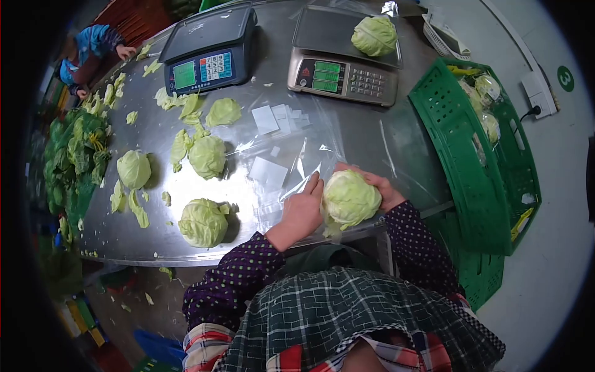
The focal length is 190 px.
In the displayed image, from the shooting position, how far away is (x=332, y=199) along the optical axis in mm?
346

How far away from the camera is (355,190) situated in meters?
0.332

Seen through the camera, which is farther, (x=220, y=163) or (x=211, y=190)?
(x=211, y=190)

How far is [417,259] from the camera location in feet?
1.094

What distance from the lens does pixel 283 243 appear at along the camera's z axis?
30.5 centimetres

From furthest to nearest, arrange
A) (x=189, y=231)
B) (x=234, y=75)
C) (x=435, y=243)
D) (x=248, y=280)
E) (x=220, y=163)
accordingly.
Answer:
1. (x=234, y=75)
2. (x=220, y=163)
3. (x=189, y=231)
4. (x=435, y=243)
5. (x=248, y=280)

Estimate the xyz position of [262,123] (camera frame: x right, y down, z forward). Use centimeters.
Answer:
(-14.6, -16.2, 51.0)

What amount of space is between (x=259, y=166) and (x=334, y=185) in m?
0.227

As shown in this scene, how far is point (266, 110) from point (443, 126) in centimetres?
54.8

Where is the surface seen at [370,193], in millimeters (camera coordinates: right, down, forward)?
(106, 24, 343)

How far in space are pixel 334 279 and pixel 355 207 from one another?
14.3cm

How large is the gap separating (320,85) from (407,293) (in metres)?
0.547

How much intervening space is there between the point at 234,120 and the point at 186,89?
243 millimetres

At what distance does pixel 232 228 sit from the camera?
494mm

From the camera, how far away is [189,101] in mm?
515

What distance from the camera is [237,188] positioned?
0.525 meters

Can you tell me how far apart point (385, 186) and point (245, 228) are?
394mm

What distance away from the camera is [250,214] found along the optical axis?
518 mm

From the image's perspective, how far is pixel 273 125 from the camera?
0.517 m

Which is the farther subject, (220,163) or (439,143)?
(439,143)

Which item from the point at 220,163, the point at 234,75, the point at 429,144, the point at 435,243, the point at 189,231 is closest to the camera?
the point at 435,243

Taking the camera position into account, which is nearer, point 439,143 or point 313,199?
point 313,199

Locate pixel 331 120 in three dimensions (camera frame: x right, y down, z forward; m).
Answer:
(0.054, -0.174, 0.539)
